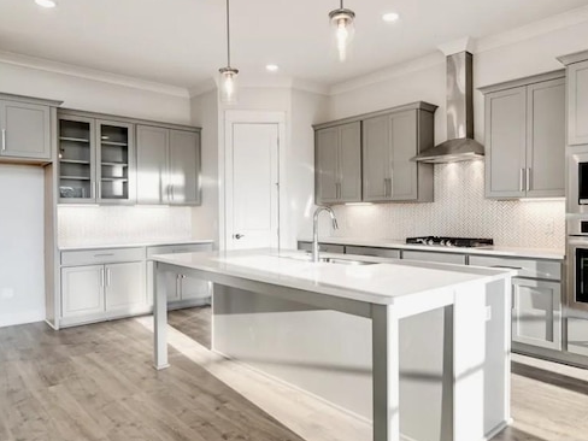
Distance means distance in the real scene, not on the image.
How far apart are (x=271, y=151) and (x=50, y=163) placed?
2462 mm

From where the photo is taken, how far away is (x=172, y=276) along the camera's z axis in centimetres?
561

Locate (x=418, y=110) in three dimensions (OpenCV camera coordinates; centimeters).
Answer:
(133, -117, 469)

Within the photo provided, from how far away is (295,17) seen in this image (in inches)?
156

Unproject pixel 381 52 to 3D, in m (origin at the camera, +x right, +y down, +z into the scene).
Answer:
(0.94, -1.81, 4.76)

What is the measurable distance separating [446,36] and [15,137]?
437 centimetres

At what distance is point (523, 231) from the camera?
4.12 metres

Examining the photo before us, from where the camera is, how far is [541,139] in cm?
371

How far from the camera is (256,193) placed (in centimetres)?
584

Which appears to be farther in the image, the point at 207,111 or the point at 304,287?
the point at 207,111

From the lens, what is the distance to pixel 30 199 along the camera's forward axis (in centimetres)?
519

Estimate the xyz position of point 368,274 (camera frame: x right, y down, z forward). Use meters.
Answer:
(0.40, 0.28, 2.38)

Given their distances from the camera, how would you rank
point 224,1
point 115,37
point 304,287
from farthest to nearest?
point 115,37 → point 224,1 → point 304,287

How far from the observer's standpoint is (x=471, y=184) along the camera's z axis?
14.9ft

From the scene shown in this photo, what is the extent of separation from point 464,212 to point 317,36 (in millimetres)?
2330

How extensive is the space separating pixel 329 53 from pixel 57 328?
13.3 ft

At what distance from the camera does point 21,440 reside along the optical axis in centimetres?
260

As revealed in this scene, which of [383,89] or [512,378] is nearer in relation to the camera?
[512,378]

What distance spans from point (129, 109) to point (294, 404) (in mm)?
4493

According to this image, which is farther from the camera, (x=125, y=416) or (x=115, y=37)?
(x=115, y=37)

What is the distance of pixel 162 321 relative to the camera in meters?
3.62

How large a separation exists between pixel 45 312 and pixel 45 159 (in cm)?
172

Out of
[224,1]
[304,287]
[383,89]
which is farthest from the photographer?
[383,89]
